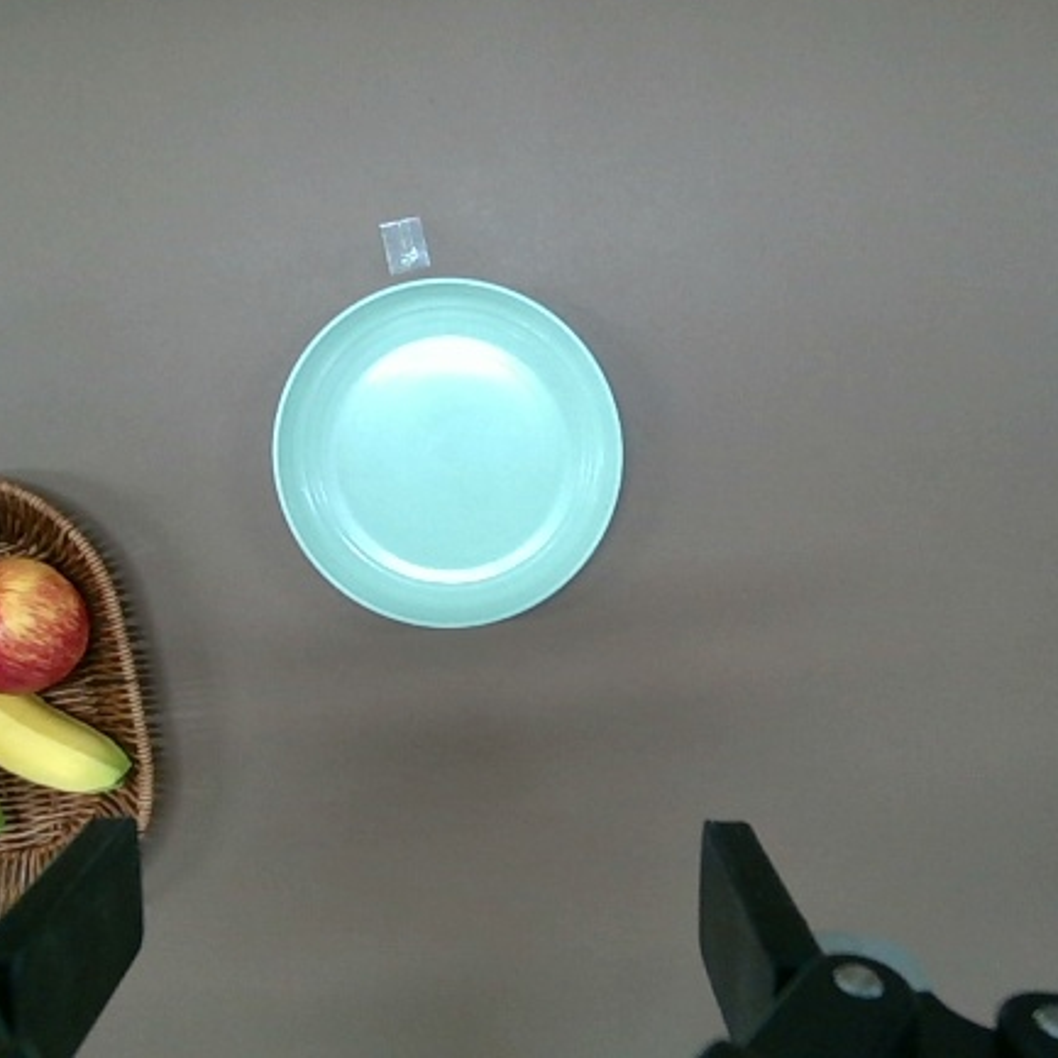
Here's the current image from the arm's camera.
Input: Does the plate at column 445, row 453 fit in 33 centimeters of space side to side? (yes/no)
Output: Yes
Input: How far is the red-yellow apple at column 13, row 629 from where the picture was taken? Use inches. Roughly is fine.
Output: About 20 inches.
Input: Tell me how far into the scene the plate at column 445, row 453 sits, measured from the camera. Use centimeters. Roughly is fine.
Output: About 55 centimeters.
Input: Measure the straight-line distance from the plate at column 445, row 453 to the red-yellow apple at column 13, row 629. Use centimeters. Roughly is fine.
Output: Just about 25 centimeters.
